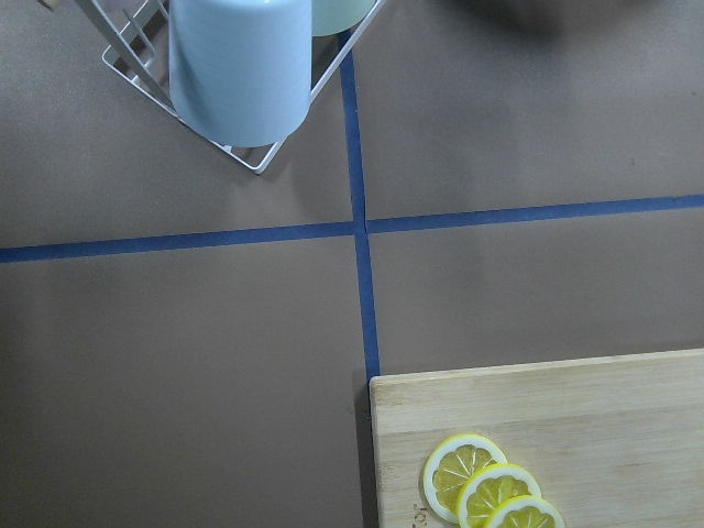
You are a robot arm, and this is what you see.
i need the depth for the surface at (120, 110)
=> 14in.
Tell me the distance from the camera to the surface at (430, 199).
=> Roughly 15in.
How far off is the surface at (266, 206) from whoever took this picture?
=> Around 14in.
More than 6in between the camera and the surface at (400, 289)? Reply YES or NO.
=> YES
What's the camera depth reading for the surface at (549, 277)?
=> Close to 15in.
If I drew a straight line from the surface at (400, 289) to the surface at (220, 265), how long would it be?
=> Roughly 5in.
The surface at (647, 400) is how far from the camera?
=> Maybe 14in.
